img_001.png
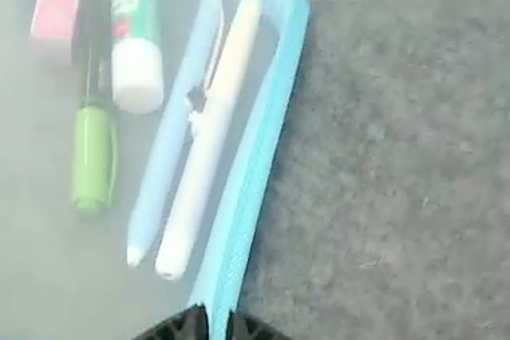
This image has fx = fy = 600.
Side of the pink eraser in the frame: left.
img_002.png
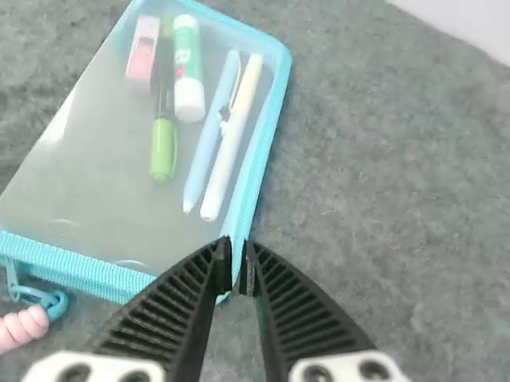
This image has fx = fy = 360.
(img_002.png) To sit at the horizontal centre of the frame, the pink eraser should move right.
